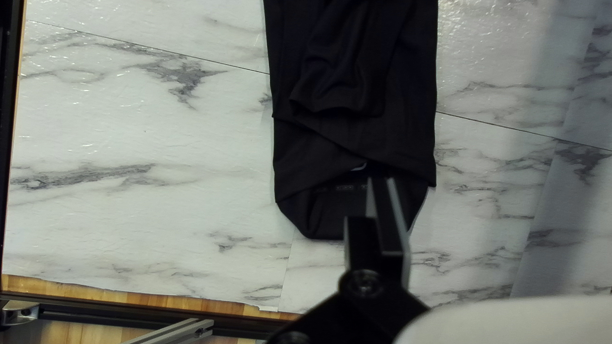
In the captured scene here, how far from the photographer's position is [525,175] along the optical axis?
609mm

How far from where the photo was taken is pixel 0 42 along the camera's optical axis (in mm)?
493

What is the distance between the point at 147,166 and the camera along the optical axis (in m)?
0.54

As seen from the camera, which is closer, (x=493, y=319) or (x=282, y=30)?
(x=493, y=319)

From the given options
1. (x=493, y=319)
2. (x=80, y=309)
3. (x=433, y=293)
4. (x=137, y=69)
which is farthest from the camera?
(x=433, y=293)

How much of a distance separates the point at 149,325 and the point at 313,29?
0.38 metres

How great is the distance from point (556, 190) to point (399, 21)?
12.09 inches

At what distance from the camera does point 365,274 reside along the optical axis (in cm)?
10.8

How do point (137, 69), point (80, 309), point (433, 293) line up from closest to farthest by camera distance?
point (137, 69) → point (80, 309) → point (433, 293)

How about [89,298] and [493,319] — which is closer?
[493,319]

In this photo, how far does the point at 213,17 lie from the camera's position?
0.52 meters

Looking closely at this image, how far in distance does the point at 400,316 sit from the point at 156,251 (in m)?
0.50

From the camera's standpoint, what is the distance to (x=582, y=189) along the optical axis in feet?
2.05

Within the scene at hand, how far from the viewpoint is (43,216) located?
53.0 cm

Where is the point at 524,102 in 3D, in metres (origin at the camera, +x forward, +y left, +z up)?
(0.588, -0.267, 0.085)

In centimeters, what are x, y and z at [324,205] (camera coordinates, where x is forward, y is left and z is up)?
(56.0, -2.2, -3.9)

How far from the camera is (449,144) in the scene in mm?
585

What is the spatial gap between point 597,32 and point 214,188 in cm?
49.4

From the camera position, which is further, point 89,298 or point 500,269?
point 500,269

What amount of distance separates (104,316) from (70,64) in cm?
27.8

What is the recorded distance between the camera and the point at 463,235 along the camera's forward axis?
613mm

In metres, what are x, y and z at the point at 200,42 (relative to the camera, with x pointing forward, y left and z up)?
(0.518, 0.109, 0.136)

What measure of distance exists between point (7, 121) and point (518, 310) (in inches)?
21.73
